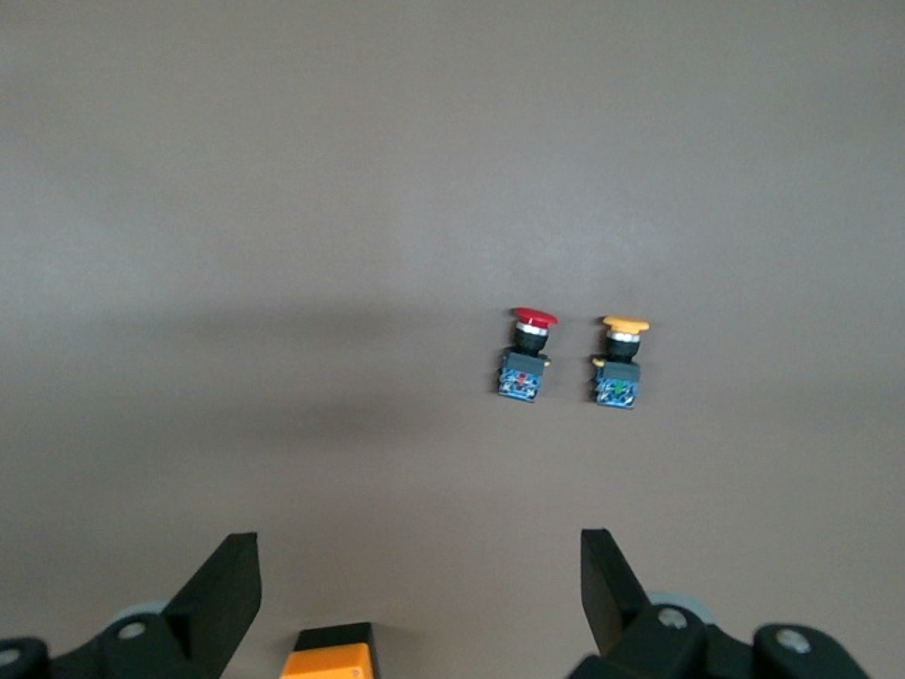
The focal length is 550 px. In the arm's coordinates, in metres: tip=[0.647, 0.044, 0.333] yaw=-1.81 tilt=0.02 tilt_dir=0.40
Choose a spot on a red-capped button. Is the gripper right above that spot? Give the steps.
Red-capped button: pixel (525, 355)
Spot straight below the gripper: (445, 371)
Offset right in the image ≈ 0.069 m
Offset up in the image ≈ 0.017 m
Image right, in the arm's axes = (cos(yaw), sin(yaw)) = (cos(-1.81), sin(-1.81)) = (-0.237, -0.972)
Image up, in the arm's axes = (-sin(yaw), cos(yaw)) = (0.972, -0.237)
Move = offset right * image right + offset up * image up = 0.069 * (-0.237, -0.972) + 0.017 * (0.972, -0.237) = (0.000, -0.071) m
Goal = tip + move = (0.647, 0.044) + (0.000, -0.071) = (0.647, -0.027) m
Distance to move = sqrt(0.000^2 + (-0.071)^2) = 0.071 m
Lined up (within 0.02 m)? 0.071 >= 0.02, so no
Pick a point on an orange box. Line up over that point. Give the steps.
Orange box: pixel (328, 654)
Spot straight below the gripper: (445, 371)
Offset right in the image ≈ -0.107 m
Offset up in the image ≈ -0.247 m
Image right, in the arm's axes = (cos(yaw), sin(yaw)) = (cos(-1.81), sin(-1.81)) = (-0.237, -0.972)
Image up, in the arm's axes = (-sin(yaw), cos(yaw)) = (0.972, -0.237)
Move = offset right * image right + offset up * image up = -0.107 * (-0.237, -0.972) + (-0.247) * (0.972, -0.237) = (-0.215, 0.163) m
Goal = tip + move = (0.647, 0.044) + (-0.215, 0.163) = (0.432, 0.207) m
Distance to move = sqrt((-0.215)^2 + 0.163^2) = 0.270 m
Already lined up (within 0.02 m)? 0.270 >= 0.02, so no
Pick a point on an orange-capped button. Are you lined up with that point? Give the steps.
Orange-capped button: pixel (620, 364)
Spot straight below the gripper: (445, 371)
Offset right in the image ≈ 0.151 m
Offset up in the image ≈ 0.008 m
Image right, in the arm's axes = (cos(yaw), sin(yaw)) = (cos(-1.81), sin(-1.81)) = (-0.237, -0.972)
Image up, in the arm's axes = (-sin(yaw), cos(yaw)) = (0.972, -0.237)
Move = offset right * image right + offset up * image up = 0.151 * (-0.237, -0.972) + 0.008 * (0.972, -0.237) = (-0.028, -0.149) m
Goal = tip + move = (0.647, 0.044) + (-0.028, -0.149) = (0.619, -0.105) m
Distance to move = sqrt((-0.028)^2 + (-0.149)^2) = 0.152 m
Lined up (within 0.02 m)? 0.152 >= 0.02, so no
